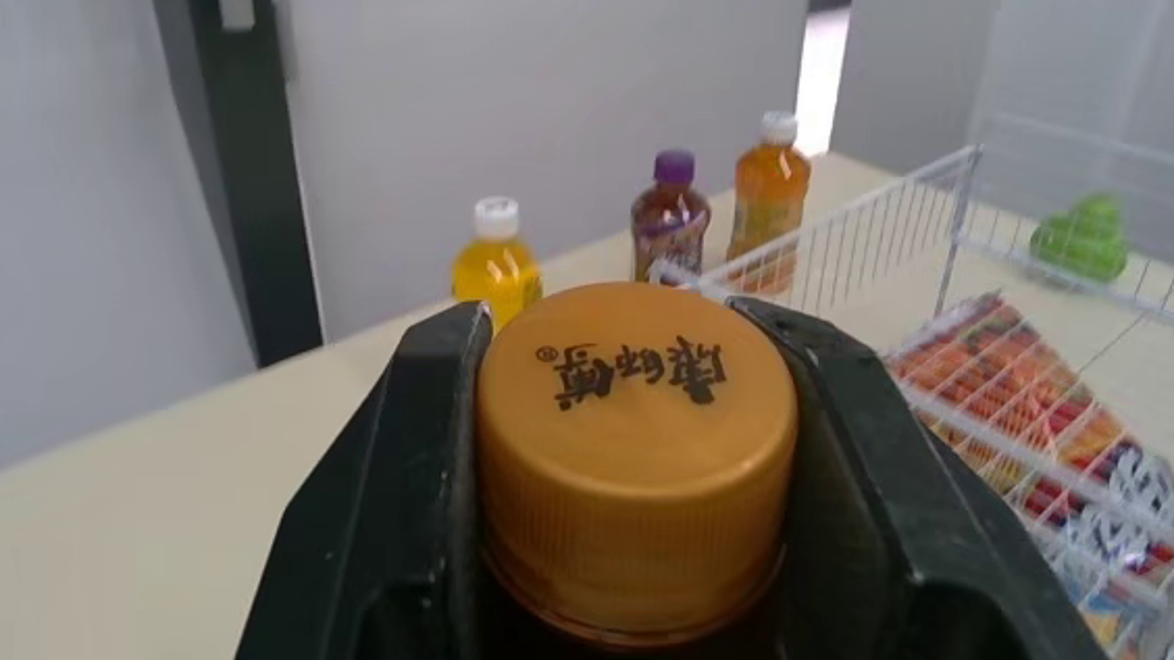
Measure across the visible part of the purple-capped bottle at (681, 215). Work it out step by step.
Physical size ≈ 5.8 cm
Endpoints: (631, 215), (710, 215)
Apparent size = 710 − 631 = 79 px
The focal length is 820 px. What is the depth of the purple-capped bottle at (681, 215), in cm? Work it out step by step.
Distance = focal length × physical size / apparent size = 820 × 5.8 / 79 = 60.2 cm
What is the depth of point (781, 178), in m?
0.66
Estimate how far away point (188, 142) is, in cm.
69.6
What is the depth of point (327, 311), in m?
0.84
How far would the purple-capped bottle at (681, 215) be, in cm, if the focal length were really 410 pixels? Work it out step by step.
Distance = focal length × physical size / apparent size = 410 × 5.8 / 79 = 30.1 cm
